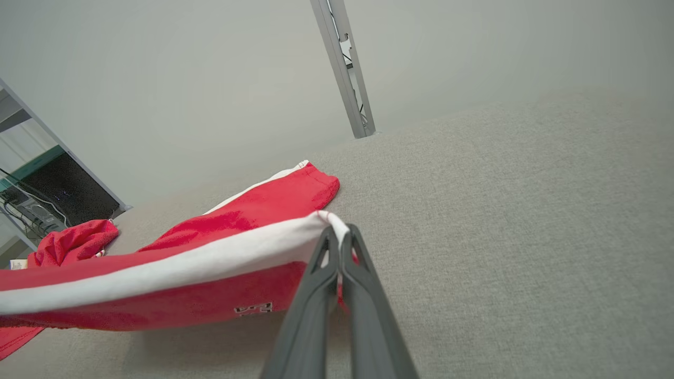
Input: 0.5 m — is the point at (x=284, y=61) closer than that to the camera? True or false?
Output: false
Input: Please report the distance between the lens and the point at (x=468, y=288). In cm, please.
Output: approx. 19.9 cm
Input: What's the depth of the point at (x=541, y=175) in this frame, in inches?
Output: approx. 10.4 in
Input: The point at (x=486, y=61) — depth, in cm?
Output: approx. 62.5 cm
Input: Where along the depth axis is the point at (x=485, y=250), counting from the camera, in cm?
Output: approx. 21.7 cm
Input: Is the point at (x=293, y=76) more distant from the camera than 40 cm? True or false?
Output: true
